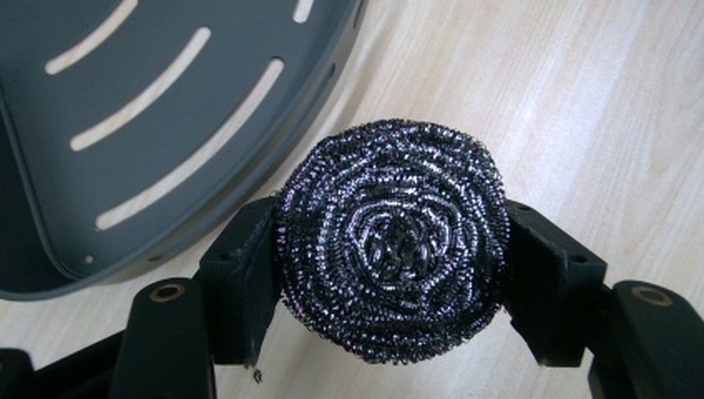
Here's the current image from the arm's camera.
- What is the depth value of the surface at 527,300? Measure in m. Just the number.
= 0.078
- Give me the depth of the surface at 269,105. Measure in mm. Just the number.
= 176
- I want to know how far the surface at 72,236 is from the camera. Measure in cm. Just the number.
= 16.7
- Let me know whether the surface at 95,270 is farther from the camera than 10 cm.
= yes
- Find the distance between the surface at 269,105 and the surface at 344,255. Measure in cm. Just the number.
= 12.8
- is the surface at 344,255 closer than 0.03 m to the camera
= no
